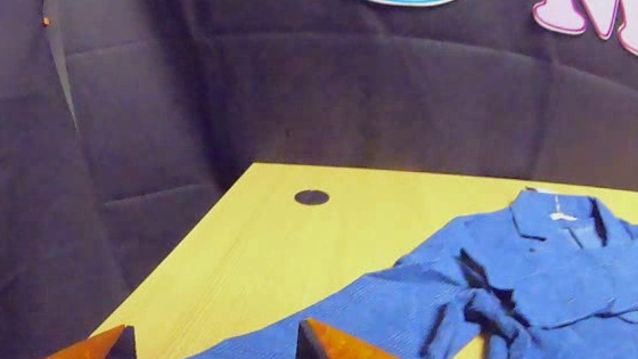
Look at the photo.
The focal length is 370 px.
Query: What distance is the yellow table at 258,261 from the camera at? (Unit: m)
Result: Approx. 0.415 meters
Query: how far away is the surface at 471,309 from the yellow table at 258,261
(Unit: m)
Result: Approx. 0.250 meters
Query: Identify the one closer to the camera: the surface at 215,165 or the surface at 471,309.
Result: The surface at 471,309
